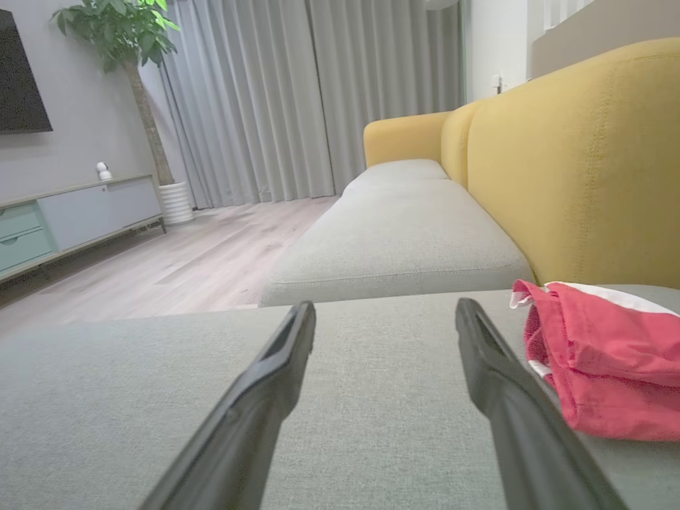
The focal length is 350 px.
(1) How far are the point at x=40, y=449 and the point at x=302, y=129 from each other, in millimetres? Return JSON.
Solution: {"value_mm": 3789}
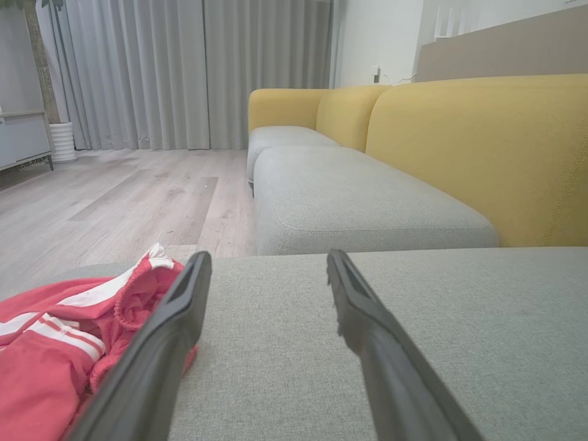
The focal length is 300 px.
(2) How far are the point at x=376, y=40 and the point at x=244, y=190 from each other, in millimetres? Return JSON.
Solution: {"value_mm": 1499}
